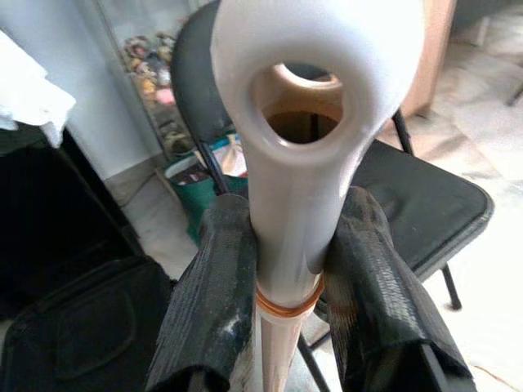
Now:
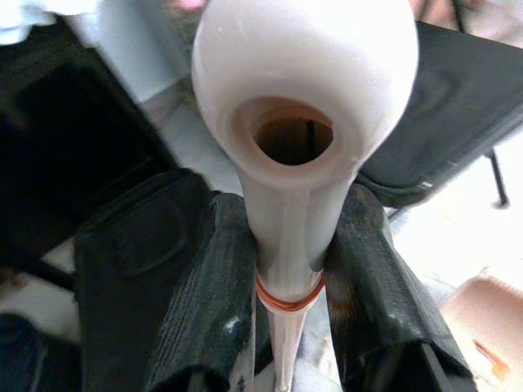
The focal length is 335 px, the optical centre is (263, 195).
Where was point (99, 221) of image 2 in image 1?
[41, 310]
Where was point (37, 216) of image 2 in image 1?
out of view
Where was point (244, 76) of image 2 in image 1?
moved
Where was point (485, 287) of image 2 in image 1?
out of view
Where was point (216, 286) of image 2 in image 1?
on the gripper
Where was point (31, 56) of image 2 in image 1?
out of view
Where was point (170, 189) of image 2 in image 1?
[124, 278]
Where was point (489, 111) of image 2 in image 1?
[429, 234]
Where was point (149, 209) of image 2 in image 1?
[98, 299]
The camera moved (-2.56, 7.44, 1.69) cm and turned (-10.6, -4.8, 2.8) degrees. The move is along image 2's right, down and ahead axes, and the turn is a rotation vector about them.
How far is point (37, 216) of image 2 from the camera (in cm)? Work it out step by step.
In image 1: out of view, so can't triangulate
Depth by eye ≈ 80.0 cm
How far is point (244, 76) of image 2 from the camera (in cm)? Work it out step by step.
In image 1: it moved, so can't triangulate
Depth by eye ≈ 5.9 cm
